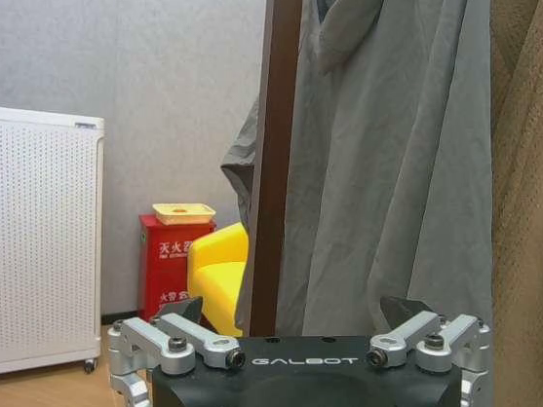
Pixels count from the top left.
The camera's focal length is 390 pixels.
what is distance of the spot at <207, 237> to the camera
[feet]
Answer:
Approx. 6.3 ft.
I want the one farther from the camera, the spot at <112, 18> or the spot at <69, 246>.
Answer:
The spot at <112, 18>.
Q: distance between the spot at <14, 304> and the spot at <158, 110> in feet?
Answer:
Approx. 3.5 ft.
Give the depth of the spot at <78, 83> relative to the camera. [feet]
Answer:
Approx. 5.8 ft.
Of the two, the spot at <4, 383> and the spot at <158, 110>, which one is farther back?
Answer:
The spot at <158, 110>.
